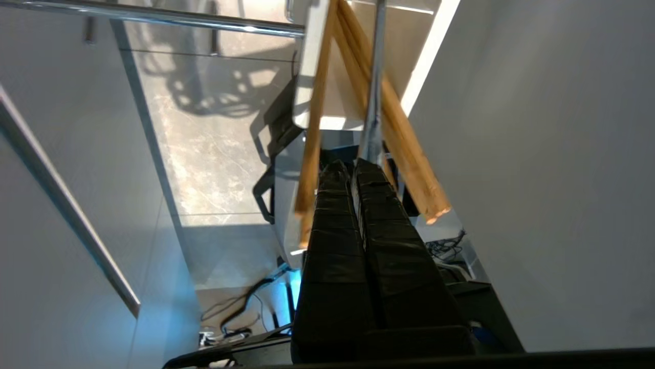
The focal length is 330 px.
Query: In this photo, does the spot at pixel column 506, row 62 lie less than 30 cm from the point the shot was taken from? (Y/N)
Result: Y
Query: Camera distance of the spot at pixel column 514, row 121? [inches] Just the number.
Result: 7.3
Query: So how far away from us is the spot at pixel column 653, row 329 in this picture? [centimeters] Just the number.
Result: 12.0
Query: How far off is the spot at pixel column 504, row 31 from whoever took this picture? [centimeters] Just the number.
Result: 19.1
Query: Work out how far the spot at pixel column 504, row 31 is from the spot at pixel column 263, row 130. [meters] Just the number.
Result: 0.840
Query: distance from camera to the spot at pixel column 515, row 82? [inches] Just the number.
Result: 7.3
